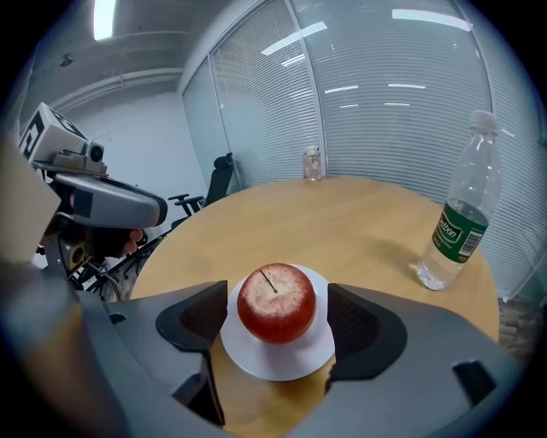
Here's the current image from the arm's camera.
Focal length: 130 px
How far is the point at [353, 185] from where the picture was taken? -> 50.8 centimeters.
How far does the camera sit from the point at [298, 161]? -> 90.5 centimeters.
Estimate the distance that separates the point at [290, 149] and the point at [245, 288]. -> 99.5 centimeters.
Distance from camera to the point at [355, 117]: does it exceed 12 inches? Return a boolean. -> True
